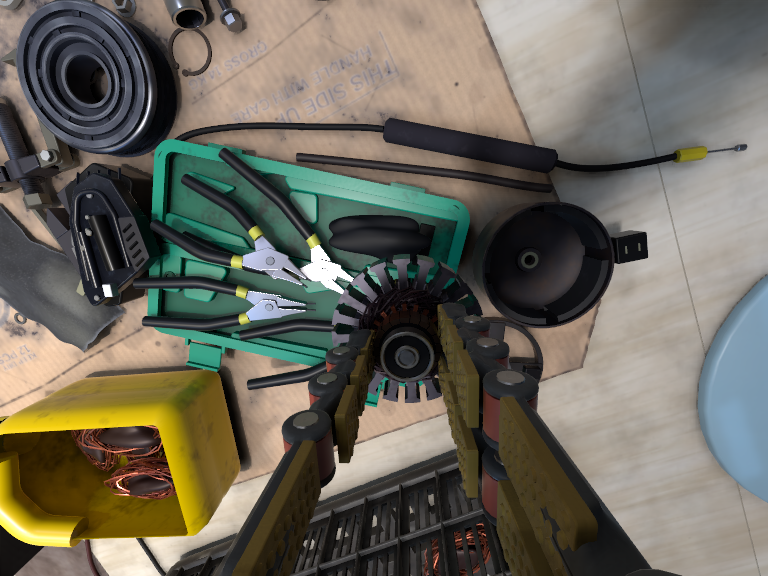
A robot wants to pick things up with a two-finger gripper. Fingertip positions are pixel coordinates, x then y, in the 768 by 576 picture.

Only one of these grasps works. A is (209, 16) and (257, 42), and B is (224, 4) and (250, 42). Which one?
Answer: B

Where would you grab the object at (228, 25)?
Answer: [[226, 5], [245, 43]]

